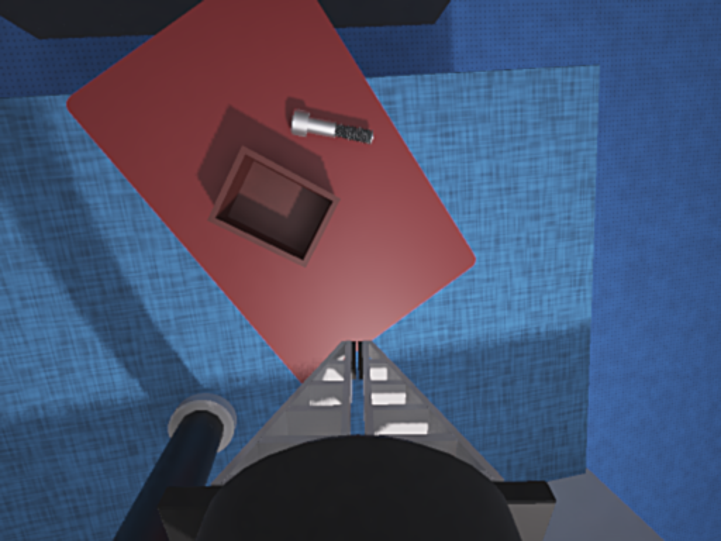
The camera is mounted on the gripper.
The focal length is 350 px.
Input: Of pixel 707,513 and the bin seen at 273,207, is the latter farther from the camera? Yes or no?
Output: No.
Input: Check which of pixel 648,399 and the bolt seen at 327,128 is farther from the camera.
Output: Pixel 648,399.
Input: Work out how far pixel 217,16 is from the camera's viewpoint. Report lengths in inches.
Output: 16.9 in.
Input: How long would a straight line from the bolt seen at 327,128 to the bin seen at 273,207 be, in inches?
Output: 4.9 in.
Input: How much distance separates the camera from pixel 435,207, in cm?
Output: 51.4 cm.
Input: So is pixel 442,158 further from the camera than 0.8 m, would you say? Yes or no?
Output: No.
